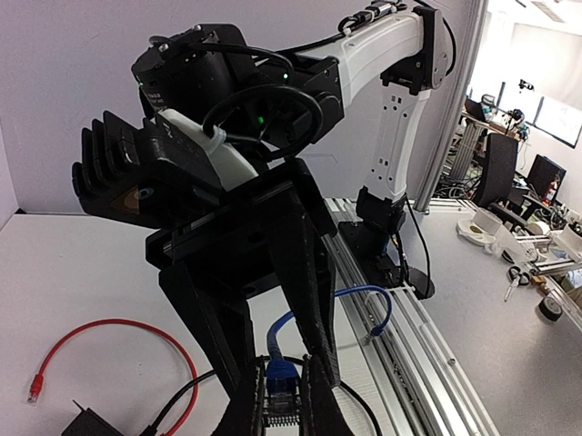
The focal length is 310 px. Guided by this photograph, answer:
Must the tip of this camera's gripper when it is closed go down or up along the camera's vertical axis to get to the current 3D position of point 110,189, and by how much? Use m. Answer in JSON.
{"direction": "up", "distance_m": 0.059}

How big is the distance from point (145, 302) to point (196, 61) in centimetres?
39.6

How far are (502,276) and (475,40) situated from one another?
57.1cm

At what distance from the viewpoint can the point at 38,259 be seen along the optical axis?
0.453 m

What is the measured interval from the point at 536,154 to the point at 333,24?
5.423 meters

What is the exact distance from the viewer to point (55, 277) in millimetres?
431

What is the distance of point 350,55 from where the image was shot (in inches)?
9.84

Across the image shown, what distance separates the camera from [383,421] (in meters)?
0.321

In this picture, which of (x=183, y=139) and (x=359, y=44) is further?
(x=359, y=44)

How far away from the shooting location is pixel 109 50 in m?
0.464

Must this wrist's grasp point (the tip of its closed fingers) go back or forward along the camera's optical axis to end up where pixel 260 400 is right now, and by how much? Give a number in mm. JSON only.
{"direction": "back", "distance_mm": 22}

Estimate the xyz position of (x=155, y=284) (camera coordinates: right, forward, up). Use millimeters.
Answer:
(-208, 471, -118)

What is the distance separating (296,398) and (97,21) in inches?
25.15

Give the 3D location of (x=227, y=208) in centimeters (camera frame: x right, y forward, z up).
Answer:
(-2.8, 15.6, 0.2)

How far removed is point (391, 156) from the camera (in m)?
0.453

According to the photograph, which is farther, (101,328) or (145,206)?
(101,328)

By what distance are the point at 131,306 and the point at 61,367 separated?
14.8 cm

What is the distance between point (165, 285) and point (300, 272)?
0.225 ft

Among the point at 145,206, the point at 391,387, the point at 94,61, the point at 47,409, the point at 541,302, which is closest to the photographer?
the point at 145,206

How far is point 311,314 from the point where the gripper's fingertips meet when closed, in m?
0.035

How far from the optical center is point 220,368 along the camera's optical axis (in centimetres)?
12.8

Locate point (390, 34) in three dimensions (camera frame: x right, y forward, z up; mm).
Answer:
(113, 274, 186)

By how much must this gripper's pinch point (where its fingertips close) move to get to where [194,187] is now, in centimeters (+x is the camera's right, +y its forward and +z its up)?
(-2.9, 0.5, 6.1)

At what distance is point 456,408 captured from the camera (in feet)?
1.063

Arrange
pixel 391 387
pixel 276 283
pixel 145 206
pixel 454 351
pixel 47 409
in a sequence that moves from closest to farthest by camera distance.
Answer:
pixel 145 206 → pixel 276 283 → pixel 47 409 → pixel 391 387 → pixel 454 351

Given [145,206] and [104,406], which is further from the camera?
[104,406]

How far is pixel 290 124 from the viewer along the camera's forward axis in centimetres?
21.3
